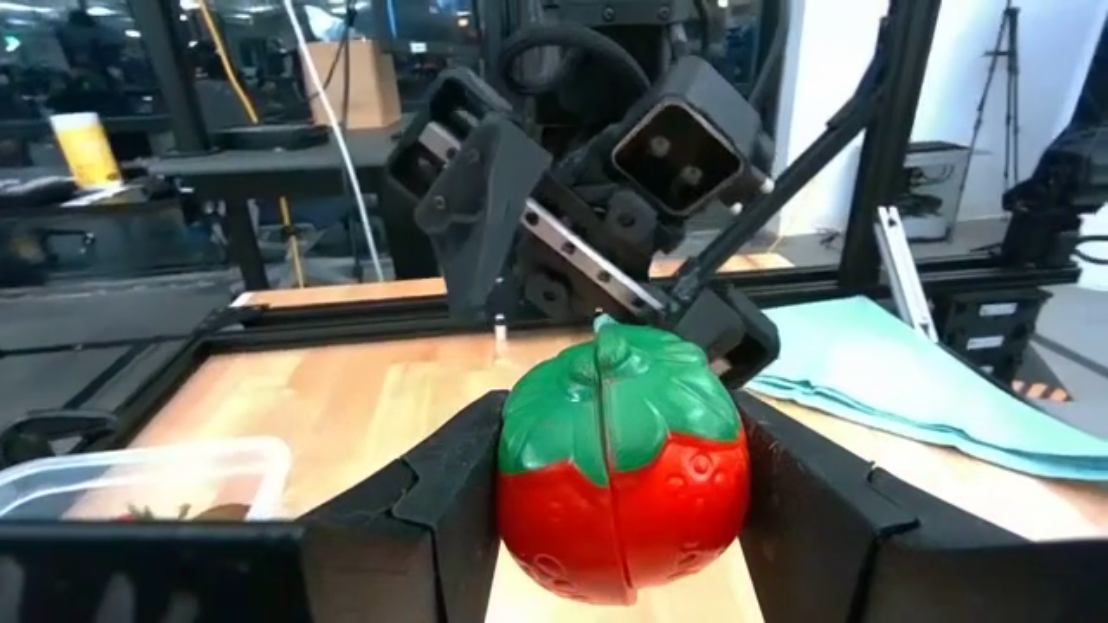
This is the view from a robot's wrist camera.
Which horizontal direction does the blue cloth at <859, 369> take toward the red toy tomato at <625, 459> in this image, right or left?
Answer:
Left
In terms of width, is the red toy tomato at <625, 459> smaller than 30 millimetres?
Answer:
No
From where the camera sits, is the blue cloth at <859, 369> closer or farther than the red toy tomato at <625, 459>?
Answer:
Farther
